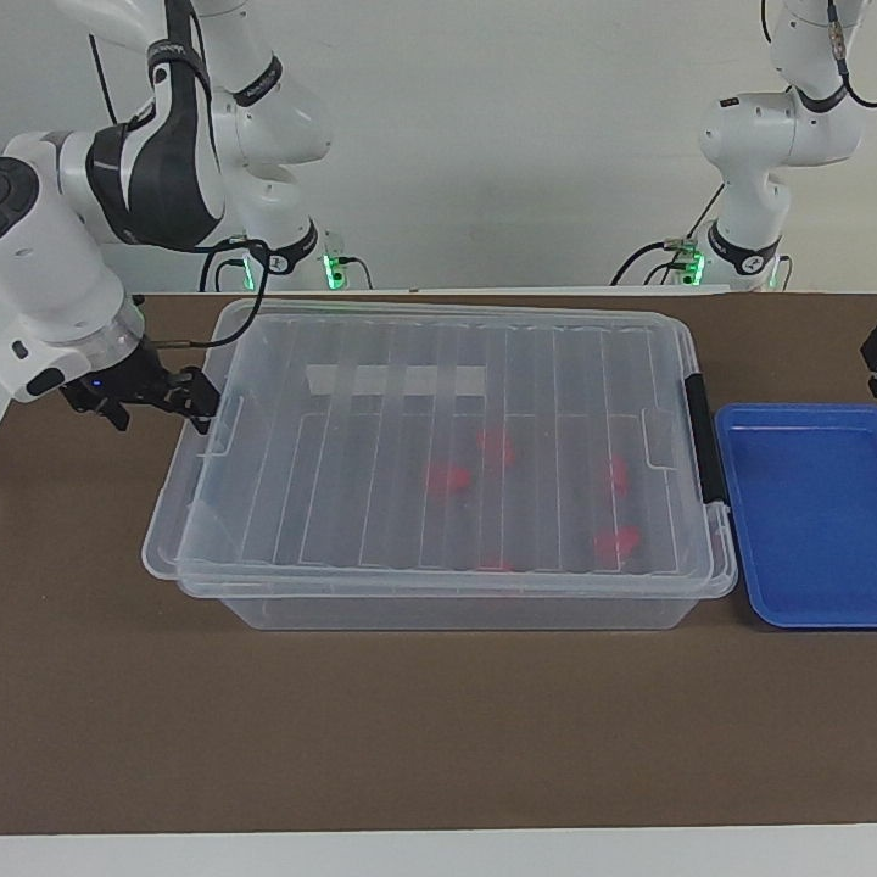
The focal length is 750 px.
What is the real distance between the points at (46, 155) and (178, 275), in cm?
147.8
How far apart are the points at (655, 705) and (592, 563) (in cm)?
21.5
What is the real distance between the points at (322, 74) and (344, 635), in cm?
121.4
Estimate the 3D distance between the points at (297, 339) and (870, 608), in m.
0.790
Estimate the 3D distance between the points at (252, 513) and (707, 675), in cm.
55.0
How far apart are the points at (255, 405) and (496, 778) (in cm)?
50.4
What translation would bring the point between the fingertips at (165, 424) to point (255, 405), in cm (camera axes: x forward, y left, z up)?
3.5, -9.0, 2.4
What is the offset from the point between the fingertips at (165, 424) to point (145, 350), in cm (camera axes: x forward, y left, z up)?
-13.9, -4.7, 6.8
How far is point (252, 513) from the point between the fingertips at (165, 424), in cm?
16.2
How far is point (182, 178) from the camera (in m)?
0.622
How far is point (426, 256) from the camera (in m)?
1.983
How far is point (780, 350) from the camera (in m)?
1.180
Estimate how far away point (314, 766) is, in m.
0.817
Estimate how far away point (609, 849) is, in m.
0.773
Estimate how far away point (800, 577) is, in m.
0.950
